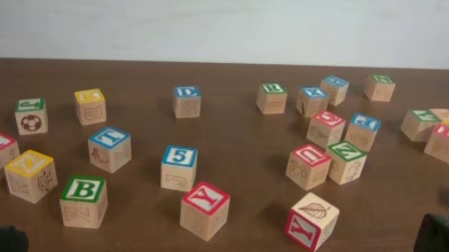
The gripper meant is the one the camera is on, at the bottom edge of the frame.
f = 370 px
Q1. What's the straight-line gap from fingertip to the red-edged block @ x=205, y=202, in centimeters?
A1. approx. 21.2 centimeters

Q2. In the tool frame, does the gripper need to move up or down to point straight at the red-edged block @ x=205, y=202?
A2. down

